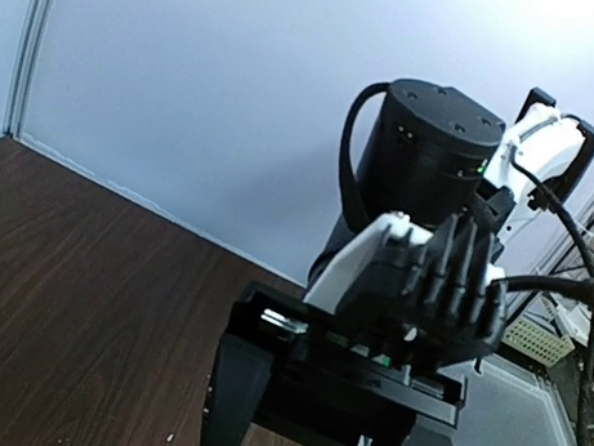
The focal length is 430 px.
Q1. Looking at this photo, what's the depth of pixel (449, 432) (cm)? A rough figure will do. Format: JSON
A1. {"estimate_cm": 14}

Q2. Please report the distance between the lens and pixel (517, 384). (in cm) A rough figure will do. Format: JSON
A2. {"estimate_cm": 78}

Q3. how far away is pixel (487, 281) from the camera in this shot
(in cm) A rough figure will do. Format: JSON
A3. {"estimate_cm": 9}

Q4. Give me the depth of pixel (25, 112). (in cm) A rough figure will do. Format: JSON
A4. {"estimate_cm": 72}

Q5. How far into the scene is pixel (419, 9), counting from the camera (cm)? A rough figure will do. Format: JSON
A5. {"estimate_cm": 57}

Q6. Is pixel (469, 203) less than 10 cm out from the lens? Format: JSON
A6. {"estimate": false}

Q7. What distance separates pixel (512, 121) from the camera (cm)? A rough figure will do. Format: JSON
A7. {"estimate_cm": 62}

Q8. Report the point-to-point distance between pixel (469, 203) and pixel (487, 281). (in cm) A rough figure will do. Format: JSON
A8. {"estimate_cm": 11}

